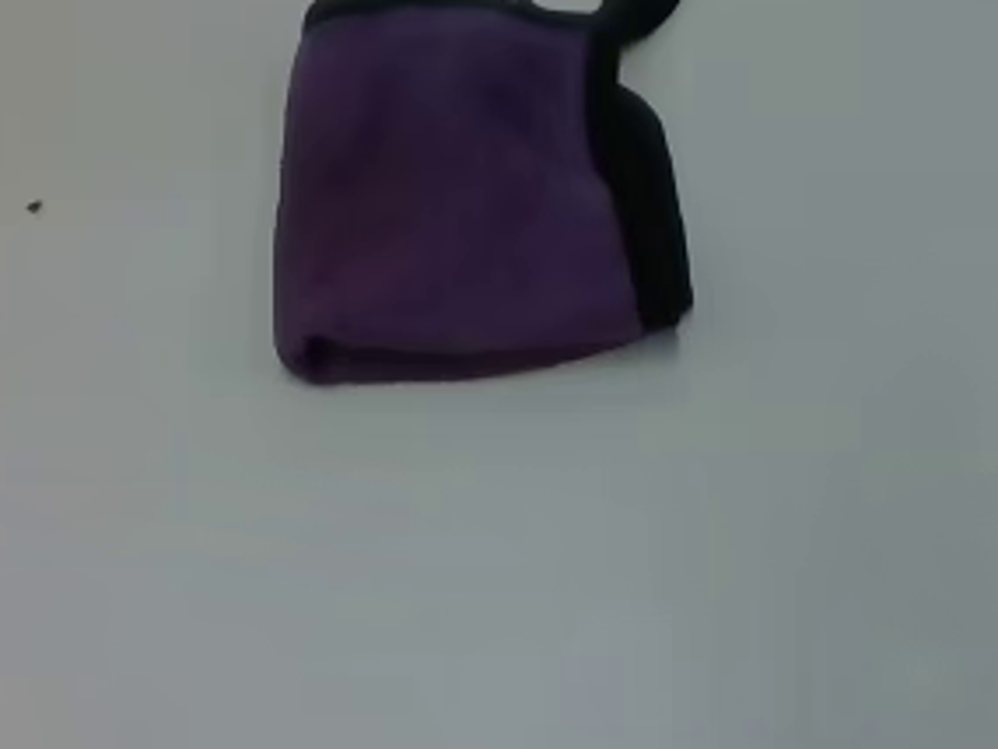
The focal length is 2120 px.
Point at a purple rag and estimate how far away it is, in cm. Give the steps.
Pixel: (477, 183)
Edges: (283, 176), (668, 164)
Span in pixels = √((668 − 283)² + (176 − 164)²) = 385 px
Actual span ≈ 10.6 cm
Depth = focal length × actual span ÷ span in pixels = 2120 × 10.6 ÷ 385 = 58.4 cm
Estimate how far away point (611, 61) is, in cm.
61.8
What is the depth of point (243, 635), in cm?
52.3
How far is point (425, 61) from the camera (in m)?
0.600
